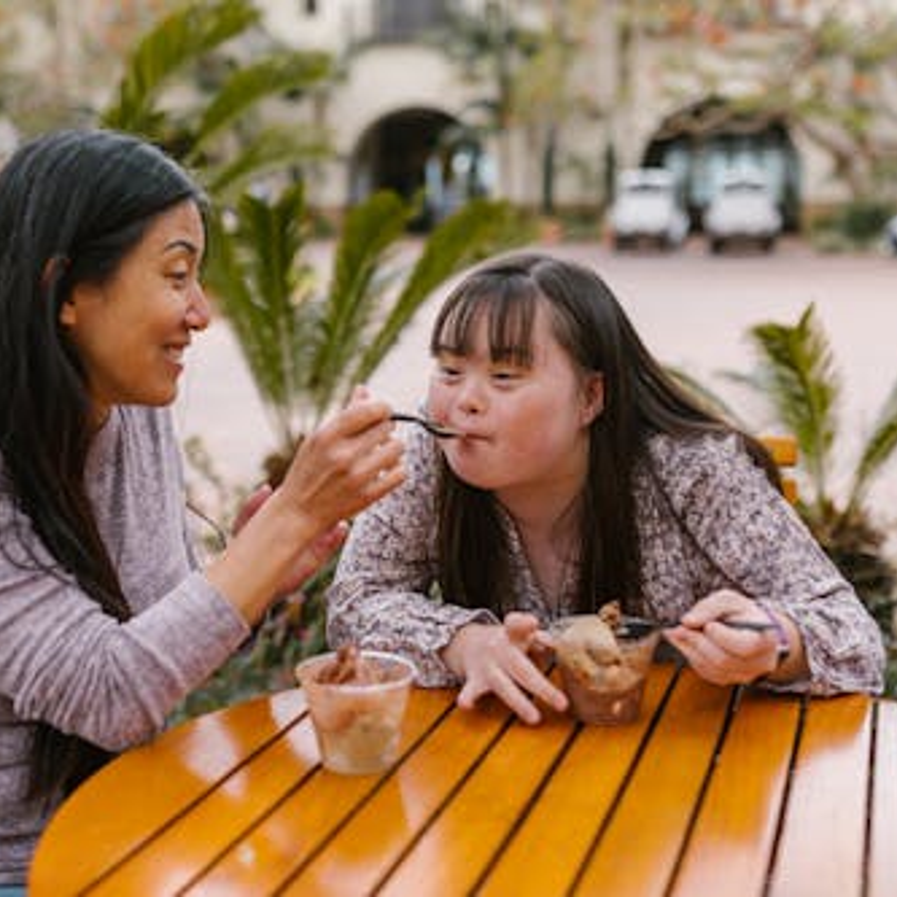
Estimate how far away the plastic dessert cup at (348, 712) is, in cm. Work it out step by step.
Edges: (355, 649), (355, 775)
Actual size: about 14.7 cm
Size in the image = 775 - 649 = 126 px
Focal length: about 1350 px
Depth = focal length * actual size / size in the image = 1350 * 14.7 / 126 = 157.5 cm
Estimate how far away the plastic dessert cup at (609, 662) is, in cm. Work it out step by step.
Edges: (602, 613), (602, 725)
Actual size: about 14.1 cm
Size in the image = 725 - 613 = 112 px
Depth = focal length * actual size / size in the image = 1350 * 14.1 / 112 = 170.0 cm
